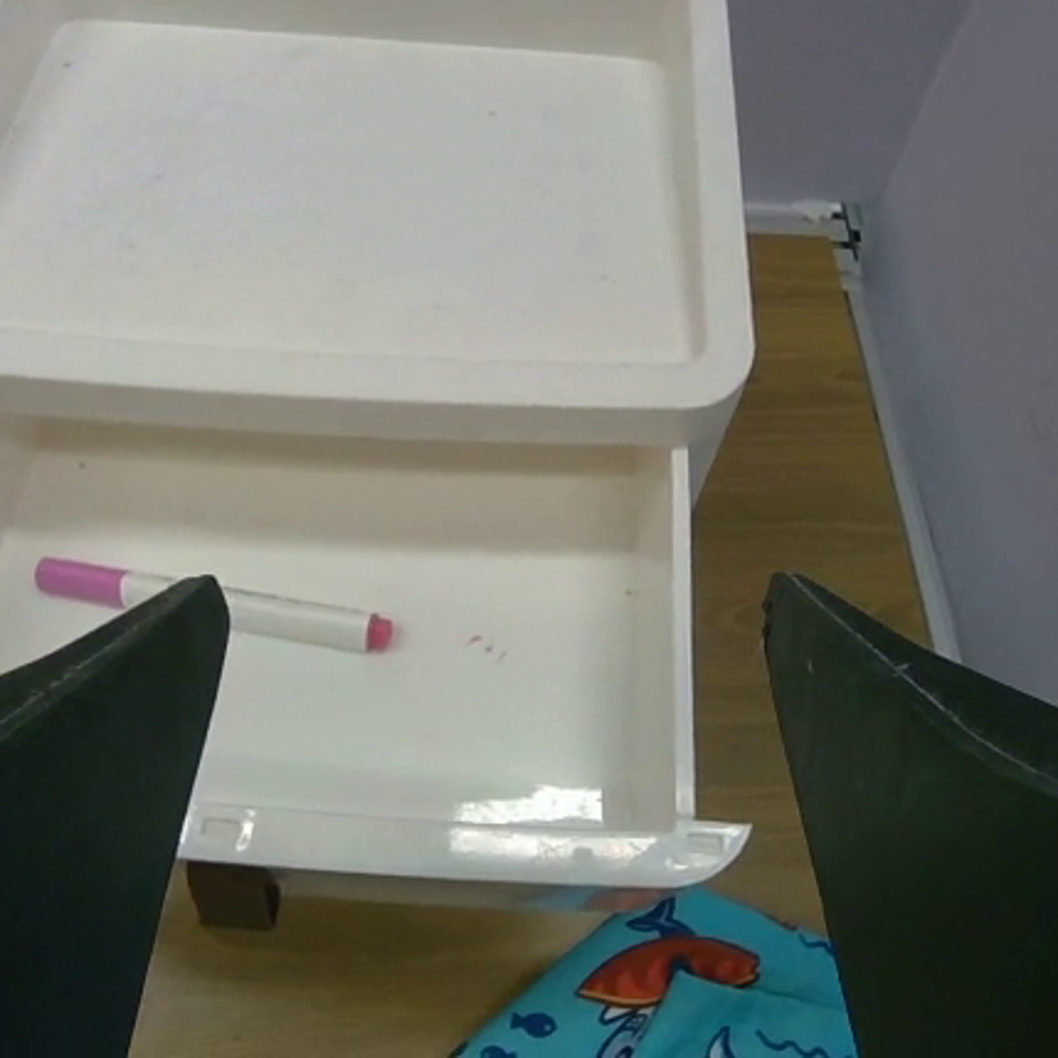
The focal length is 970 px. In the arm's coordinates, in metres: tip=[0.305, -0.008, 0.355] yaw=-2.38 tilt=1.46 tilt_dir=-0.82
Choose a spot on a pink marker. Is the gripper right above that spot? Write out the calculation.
Pink marker: at (272, 615)
Where the gripper would land: (468, 939)
Error right in the picture ~ -0.070 m
Error up in the picture ~ 0.076 m
Picture right, in the arm's axes = (cos(yaw), sin(yaw)) = (cos(-2.38), sin(-2.38)) = (-0.724, -0.690)
Picture up, in the arm's axes = (-sin(yaw), cos(yaw)) = (0.690, -0.724)
Move = error right * picture right + error up * picture up = -0.070 * (-0.724, -0.690) + 0.076 * (0.690, -0.724) = (0.103, -0.007) m
Goal = tip + move = (0.305, -0.008) + (0.103, -0.007) = (0.408, -0.015) m
Length of the move = sqrt(0.103**2 + (-0.007)**2) = 0.103 m
Lined up (within 0.02 m)? 0.103 >= 0.02, so no
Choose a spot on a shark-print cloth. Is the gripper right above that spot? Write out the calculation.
Shark-print cloth: at (696, 977)
Where the gripper would land: (468, 939)
Error right in the picture ~ 0.097 m
Error up in the picture ~ -0.018 m
Picture right, in the arm's axes = (cos(yaw), sin(yaw)) = (cos(-2.38), sin(-2.38)) = (-0.724, -0.690)
Picture up, in the arm's axes = (-sin(yaw), cos(yaw)) = (0.690, -0.724)
Move = error right * picture right + error up * picture up = 0.097 * (-0.724, -0.690) + (-0.018) * (0.690, -0.724) = (-0.083, -0.054) m
Goal = tip + move = (0.305, -0.008) + (-0.083, -0.054) = (0.222, -0.062) m
Length of the move = sqrt((-0.083)**2 + (-0.054)**2) = 0.099 m
Lined up (within 0.02 m)? 0.099 >= 0.02, so no
